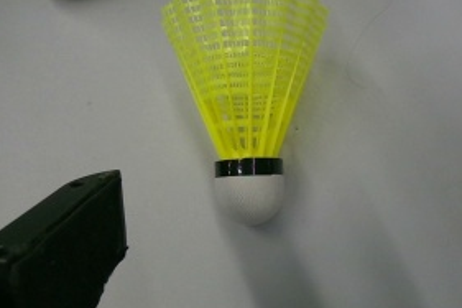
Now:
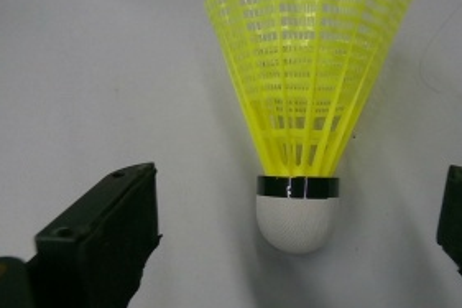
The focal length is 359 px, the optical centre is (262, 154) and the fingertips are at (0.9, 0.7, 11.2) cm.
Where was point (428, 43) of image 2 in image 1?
[352, 48]
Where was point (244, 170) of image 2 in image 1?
[205, 163]
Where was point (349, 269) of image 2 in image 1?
[298, 237]
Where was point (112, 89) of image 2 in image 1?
[85, 104]
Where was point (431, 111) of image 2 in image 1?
[358, 103]
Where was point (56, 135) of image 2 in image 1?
[34, 148]
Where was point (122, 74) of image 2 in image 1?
[93, 90]
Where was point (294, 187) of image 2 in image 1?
[244, 166]
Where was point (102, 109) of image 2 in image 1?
[76, 122]
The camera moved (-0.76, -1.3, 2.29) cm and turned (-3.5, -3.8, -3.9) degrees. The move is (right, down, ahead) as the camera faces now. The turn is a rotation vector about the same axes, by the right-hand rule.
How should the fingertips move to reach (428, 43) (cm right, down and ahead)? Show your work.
Match in image 1: (352, 48)
Lens distortion: small
Corrected for the turn = (352, 48) rotated by (3.5, 3.8, 3.9) degrees = (388, 29)
Shift in x = 388 − 428 = -40 px
Pixels from centre = 388 − 262 = 126 px
Depth = (focal length × move right − pixels from centre × move ahead) / shift = (359 × (-0.76) − 126 × 2.29) / (-40) = (-272.84 − 288.54) / (-40) = -561.38 / (-40) = 14.0 cm
Right of the camera = (x − centre x) × depth / focal length = (428 − 262) × 14.0 / 359 = 6.5 cm
Down from the camera = (y − centre y) × depth / focal length = (43 − 154) × 14.0 / 359 = -4.3 cm
Offset = (right, down, depth) − fingertips = (6.5, -4.3, 14.0) − (0.9, 0.7, 11.2) = (5.6, -5.0, 2.8) cm
Between the fingers? no
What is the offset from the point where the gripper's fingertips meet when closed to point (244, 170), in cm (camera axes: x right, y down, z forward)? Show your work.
Match in image 1: (205, 163)
Lens distortion: small
Corrected for the turn = (205, 163) rotated by (3.5, 3.8, 3.9) degrees = (229, 138)
Shift in y = 138 − 170 = -32 px
Pixels from centre = 138 − 154 = -16 px
Depth = (focal length × move down − pixels from centre × move ahead) / shift = (359 × (-1.3) − (-16) × 2.29) / (-32) = (-466.7 − (-36.64)) / (-32) = -430.06 / (-32) = 13.4 cm
Right of the camera = (x − centre x) × depth / focal length = (244 − 262) × 13.4 / 359 = -0.7 cm
Down from the camera = (y − centre y) × depth / focal length = (170 − 154) × 13.4 / 359 = 0.6 cm
Offset = (right, down, depth) − fingertips = (-0.7, 0.6, 13.4) − (0.9, 0.7, 11.2) = (-1.6, -0.1, 2.2) cm
Between the fingers? no
